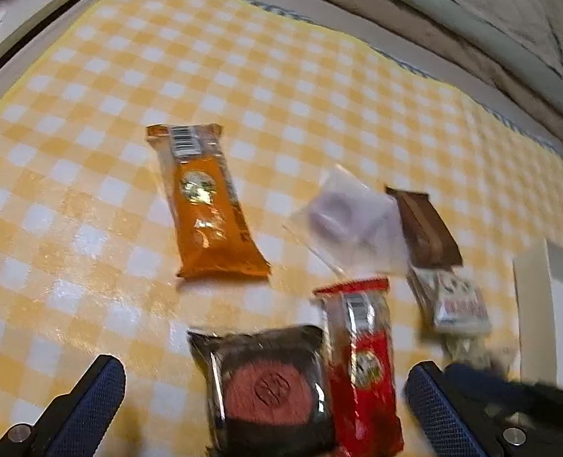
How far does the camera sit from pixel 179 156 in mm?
217

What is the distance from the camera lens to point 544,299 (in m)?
0.249

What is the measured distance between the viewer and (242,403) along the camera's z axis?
0.527 feet

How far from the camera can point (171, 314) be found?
196 mm

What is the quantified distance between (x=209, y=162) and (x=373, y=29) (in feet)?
1.500

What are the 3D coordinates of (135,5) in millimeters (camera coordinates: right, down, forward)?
(-147, -240, 289)

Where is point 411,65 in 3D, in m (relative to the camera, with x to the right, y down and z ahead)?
(0.206, -0.259, 0.481)

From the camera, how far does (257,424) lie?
15.8 centimetres

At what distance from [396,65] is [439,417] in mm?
448

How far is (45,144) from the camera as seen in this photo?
20.1 cm

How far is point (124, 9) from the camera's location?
11.07 inches

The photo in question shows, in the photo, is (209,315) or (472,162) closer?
(209,315)

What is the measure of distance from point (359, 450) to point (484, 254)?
0.761 feet

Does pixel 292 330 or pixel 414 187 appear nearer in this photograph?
pixel 292 330

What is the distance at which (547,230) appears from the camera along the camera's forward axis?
36.7 centimetres

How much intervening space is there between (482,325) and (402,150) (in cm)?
18.7

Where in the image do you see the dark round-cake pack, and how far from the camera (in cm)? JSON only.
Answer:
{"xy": [270, 394], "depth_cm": 16.7}

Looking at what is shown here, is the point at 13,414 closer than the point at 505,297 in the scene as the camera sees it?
Yes
